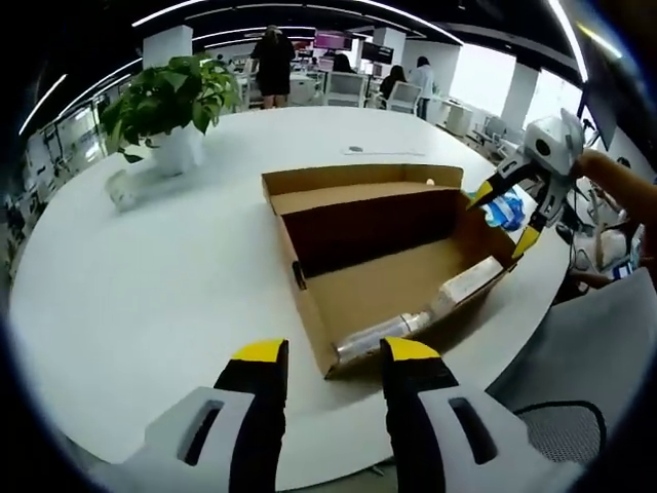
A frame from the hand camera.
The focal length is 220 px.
How far into the scene is the table at column 154, row 288, counting from the camera?
22.6 centimeters.
i need the depth for the spot at pixel column 381, row 67
290.1 centimeters.
please estimate depth for the spot at pixel column 285, row 323
23.1 centimeters.
Can you tell me which is farther away, the spot at pixel column 314, row 86 or the spot at pixel column 509, row 331?
The spot at pixel column 314, row 86.
Is it the case that the spot at pixel column 351, row 431 is closer to the camera than the spot at pixel column 155, row 195? (yes/no)
Yes.
Kindly provide the distance between the spot at pixel column 509, row 331 and the table at column 154, row 288.
53.6 centimeters.
Now find how far the spot at pixel column 381, row 67 is from the spot at pixel column 285, row 323.
434.2 centimeters.
What is the depth value of the spot at pixel column 180, row 165?
40.7 centimeters.
